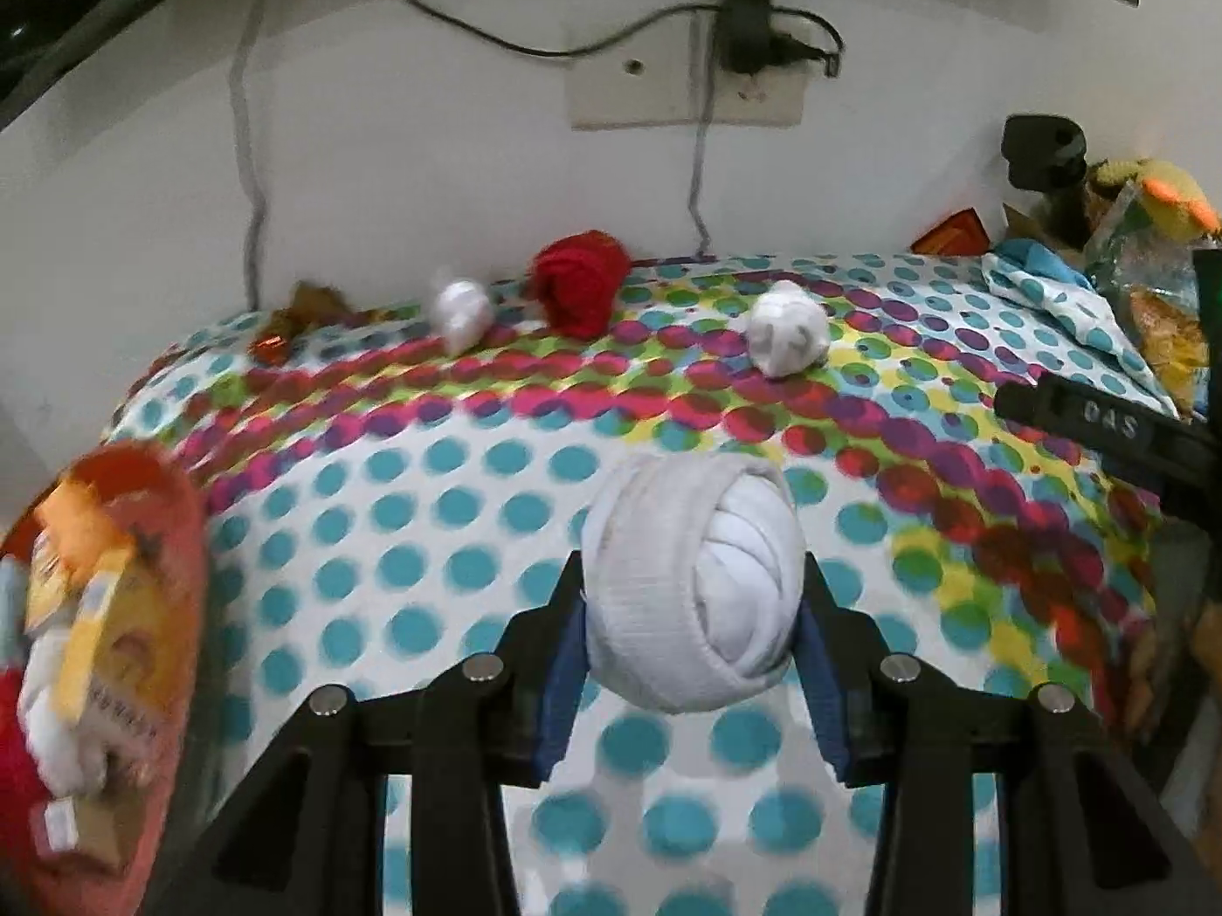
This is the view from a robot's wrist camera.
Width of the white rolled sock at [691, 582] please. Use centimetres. around 4.3 centimetres
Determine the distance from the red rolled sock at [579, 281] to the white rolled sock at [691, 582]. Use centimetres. around 26.0 centimetres
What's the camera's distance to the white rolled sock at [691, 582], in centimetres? around 9.2 centimetres
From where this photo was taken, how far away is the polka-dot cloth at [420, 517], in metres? around 0.227 metres
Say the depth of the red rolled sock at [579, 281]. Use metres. around 0.316 metres
